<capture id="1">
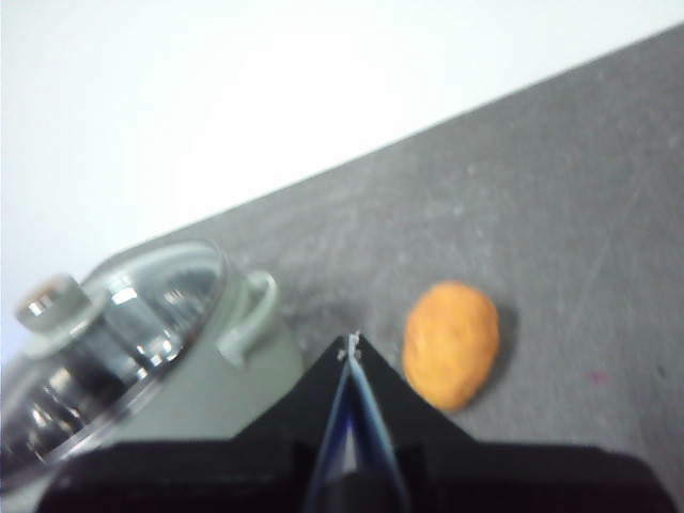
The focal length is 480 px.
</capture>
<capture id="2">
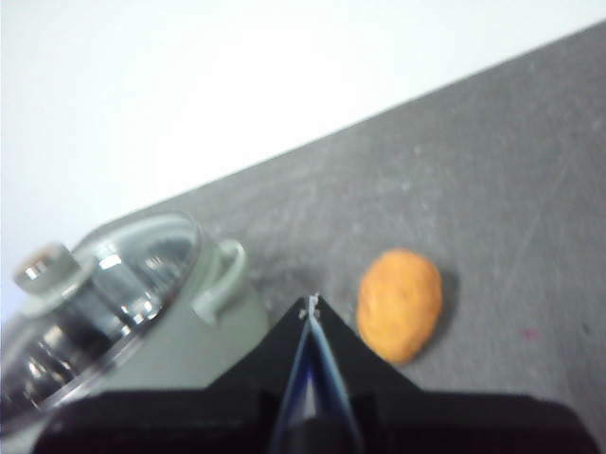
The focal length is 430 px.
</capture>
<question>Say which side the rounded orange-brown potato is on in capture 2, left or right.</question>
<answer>Right</answer>
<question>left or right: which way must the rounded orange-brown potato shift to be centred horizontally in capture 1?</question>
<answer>Left</answer>
